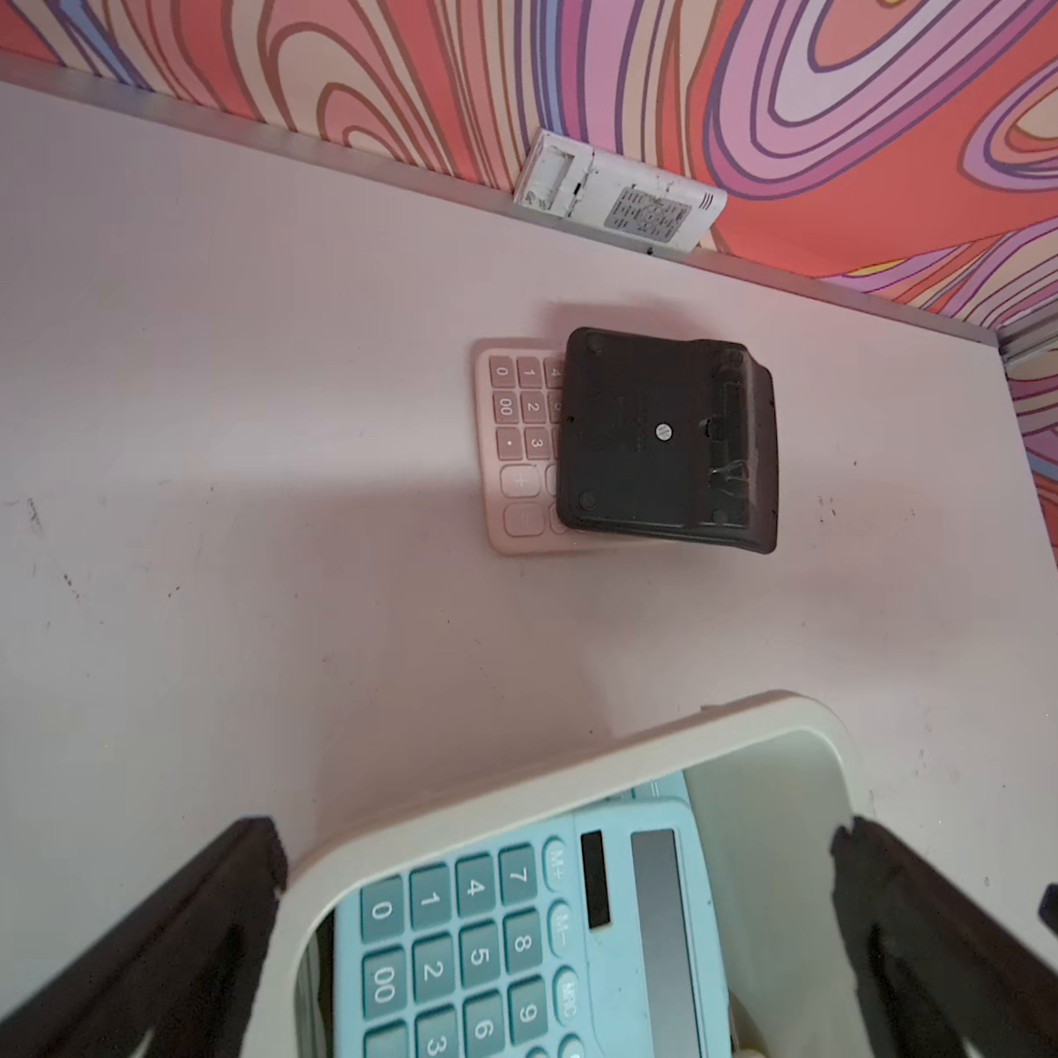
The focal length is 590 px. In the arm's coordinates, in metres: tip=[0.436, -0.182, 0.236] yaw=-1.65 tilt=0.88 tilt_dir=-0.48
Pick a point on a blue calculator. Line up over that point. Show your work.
Blue calculator: at (507, 934)
Where the gripper would land: (423, 800)
Offset right in the image ≈ 0.048 m
Offset up in the image ≈ -0.050 m
Image right, in the arm's axes = (cos(yaw), sin(yaw)) = (cos(-1.65), sin(-1.65)) = (-0.079, -0.997)
Image up, in the arm's axes = (-sin(yaw), cos(yaw)) = (0.997, -0.079)
Move = offset right · image right + offset up · image up = 0.048 · (-0.079, -0.997) + (-0.050) · (0.997, -0.079) = (-0.054, -0.044) m
New position = tip + move = (0.436, -0.182) + (-0.054, -0.044) = (0.382, -0.226) m
Distance to move = √((-0.054)² + (-0.044)²) = 0.070 m
Lined up before moving (within 0.02 m)? 0.070 ≥ 0.02, so no
